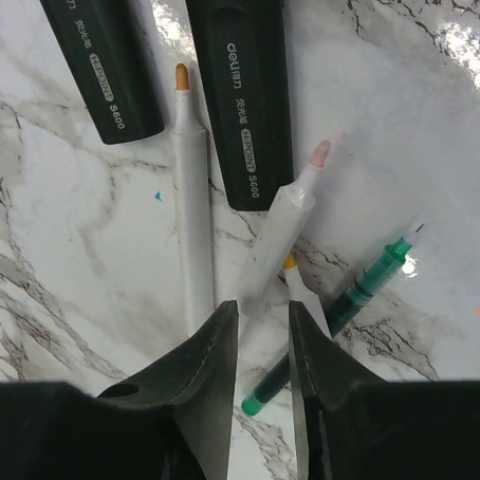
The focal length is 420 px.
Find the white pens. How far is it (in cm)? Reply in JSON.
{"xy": [192, 210], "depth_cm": 15.0}
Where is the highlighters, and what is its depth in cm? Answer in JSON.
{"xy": [244, 96], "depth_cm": 12.2}
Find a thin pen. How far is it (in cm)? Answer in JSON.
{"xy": [363, 287], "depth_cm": 15.6}
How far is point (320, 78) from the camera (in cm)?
12.9
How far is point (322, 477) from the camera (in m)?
0.062
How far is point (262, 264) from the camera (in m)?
0.152
